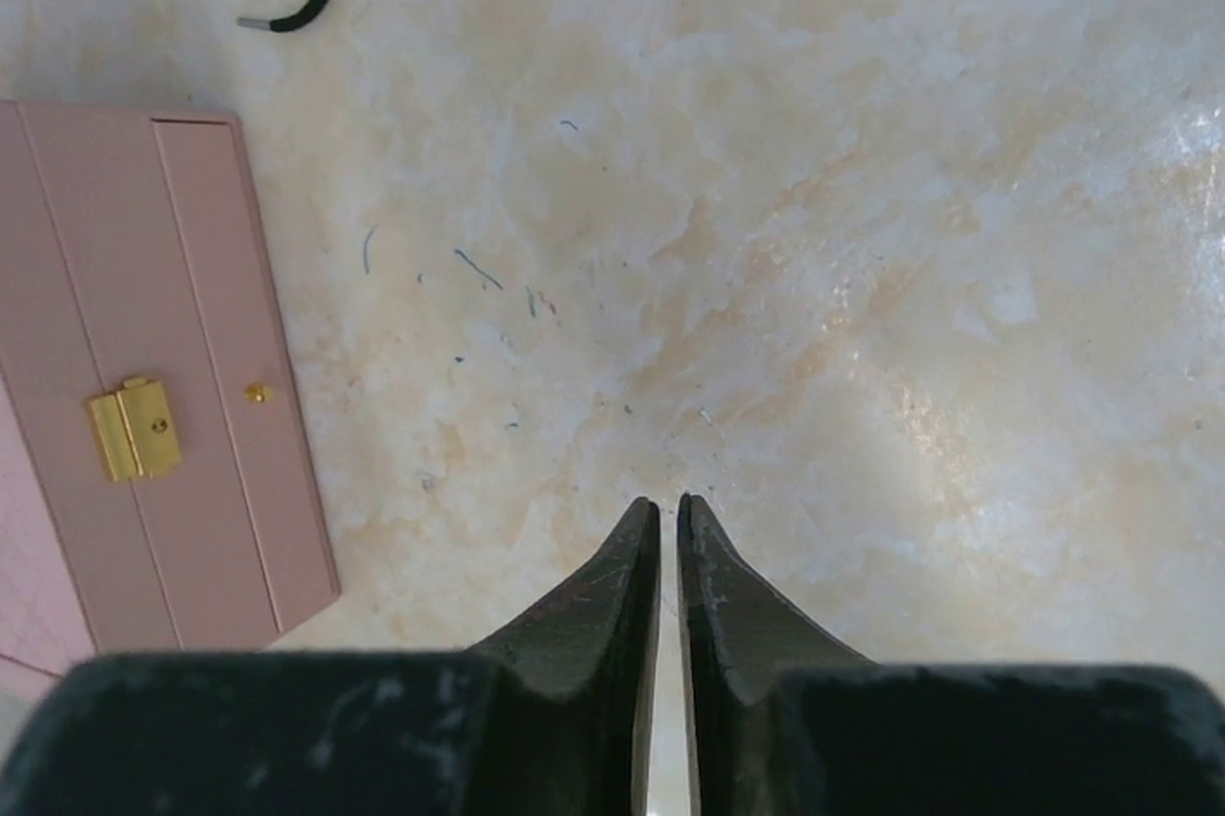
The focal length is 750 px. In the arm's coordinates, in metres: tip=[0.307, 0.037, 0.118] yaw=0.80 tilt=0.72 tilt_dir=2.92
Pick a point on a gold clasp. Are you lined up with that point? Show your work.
Gold clasp: at (131, 420)
Spot straight below the gripper: (811, 390)
Offset right in the image ≈ -0.230 m
Offset up in the image ≈ -0.020 m
Image right, in the arm's axes = (cos(yaw), sin(yaw)) = (cos(0.80), sin(0.80)) = (0.697, 0.717)
Image up, in the arm's axes = (-sin(yaw), cos(yaw)) = (-0.717, 0.697)
Move = offset right * image right + offset up * image up = -0.230 * (0.697, 0.717) + (-0.020) * (-0.717, 0.697) = (-0.146, -0.179) m
Target = tip + move = (0.307, 0.037) + (-0.146, -0.179) = (0.161, -0.142) m
Length of the move = sqrt((-0.146)^2 + (-0.179)^2) = 0.231 m
Lined up (within 0.02 m)? 0.231 >= 0.02, so no
